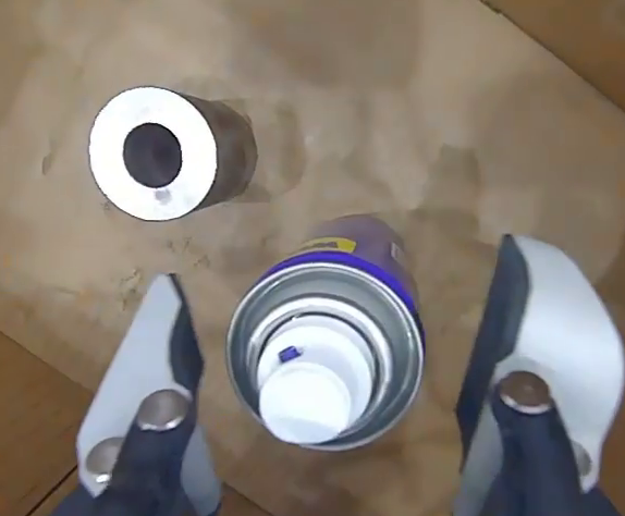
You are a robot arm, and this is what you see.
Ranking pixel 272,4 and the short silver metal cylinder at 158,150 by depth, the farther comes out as pixel 272,4.
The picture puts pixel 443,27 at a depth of 19.1 centimeters.
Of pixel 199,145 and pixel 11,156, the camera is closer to pixel 199,145.
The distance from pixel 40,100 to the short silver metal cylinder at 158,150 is 8.7 centimeters.
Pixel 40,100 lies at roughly 21.5 centimeters from the camera.
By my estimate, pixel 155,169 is 16.2 centimeters from the camera.
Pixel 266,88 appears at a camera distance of 20.4 centimeters.
